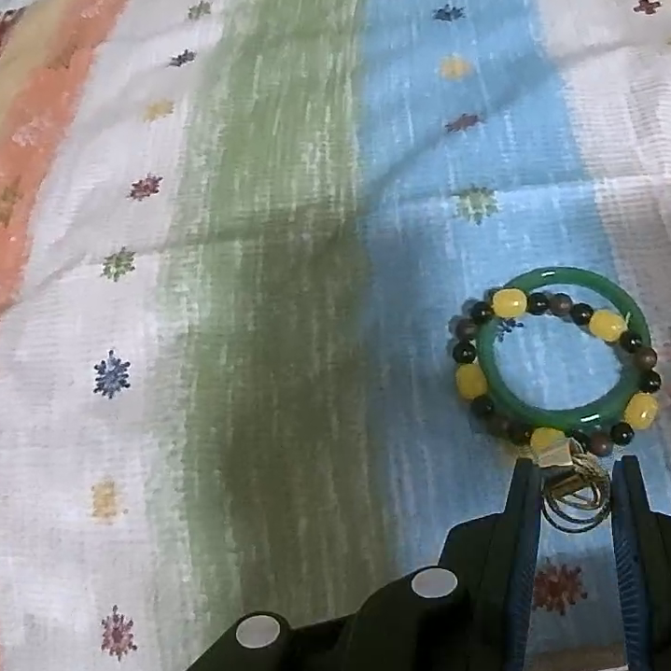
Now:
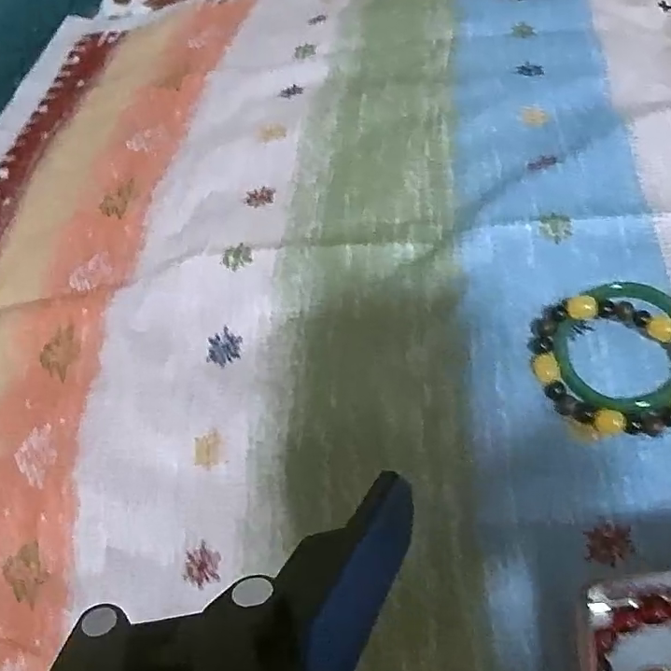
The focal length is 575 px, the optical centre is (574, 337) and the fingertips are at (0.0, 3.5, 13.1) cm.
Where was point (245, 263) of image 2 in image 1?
[127, 272]
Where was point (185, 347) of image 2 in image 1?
[71, 379]
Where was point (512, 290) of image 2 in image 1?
[428, 285]
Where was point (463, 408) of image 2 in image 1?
[376, 436]
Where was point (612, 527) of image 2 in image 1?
[559, 570]
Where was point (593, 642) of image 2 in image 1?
out of view
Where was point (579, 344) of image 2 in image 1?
[509, 347]
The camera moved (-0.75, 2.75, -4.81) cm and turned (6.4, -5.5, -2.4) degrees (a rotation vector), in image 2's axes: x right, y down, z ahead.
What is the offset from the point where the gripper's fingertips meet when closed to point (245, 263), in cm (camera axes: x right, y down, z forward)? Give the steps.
In image 1: (127, 272)
Lens distortion: too large to triangulate
Estimated depth ≈ 29.3 cm
Right of the camera ≈ -19.1 cm
Down from the camera ≈ -4.3 cm
Offset = (right, down, depth) - fingertips = (-19.1, -4.3, 29.3) - (0.0, 3.5, 13.1) = (-19.1, -7.8, 16.2) cm
Between the fingers? no
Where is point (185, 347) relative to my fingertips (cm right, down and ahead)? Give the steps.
In image 1: (71, 379)
Lens distortion: significant, but it mostly cancels in the depth
Corrected for the turn = (71, 379) rotated by (-6.4, 5.5, 2.4) degrees = (154, 420)
Shift in y = 420 - 347 = 73 px
Pixels from centre = 420 - 337 = 83 px
Depth = (focal length * move down - pixels from centre * move ahead) / shift = (575 * 2.75 - 83 * (-4.81)) / 73 = (1581.25 - (-399.23)) / 73 = 1980.48 / 73 = 27.1 cm
Right of the camera ≈ -22.1 cm
Down from the camera ≈ 0.6 cm
Offset = (right, down, depth) - fingertips = (-22.1, 0.6, 27.1) - (0.0, 3.5, 13.1) = (-22.1, -2.9, 14.0) cm
Between the fingers? no
